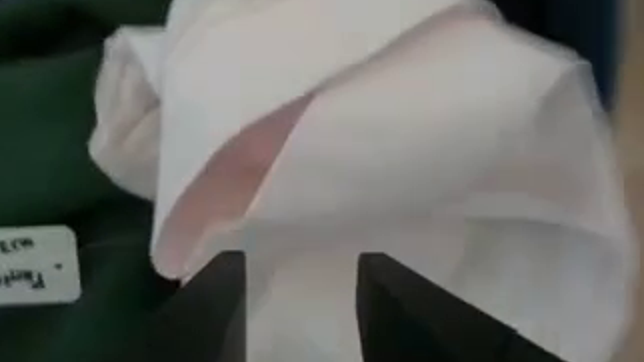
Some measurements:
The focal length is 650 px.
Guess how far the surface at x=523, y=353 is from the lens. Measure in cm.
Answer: 7.4 cm.
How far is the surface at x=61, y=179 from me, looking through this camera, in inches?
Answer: 8.8 in.
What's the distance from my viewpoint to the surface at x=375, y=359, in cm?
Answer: 9.6 cm.
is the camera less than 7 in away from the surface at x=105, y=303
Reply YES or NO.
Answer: NO.
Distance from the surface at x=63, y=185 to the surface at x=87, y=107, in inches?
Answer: 1.3 in.
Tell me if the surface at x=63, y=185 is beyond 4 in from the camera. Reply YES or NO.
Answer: YES.
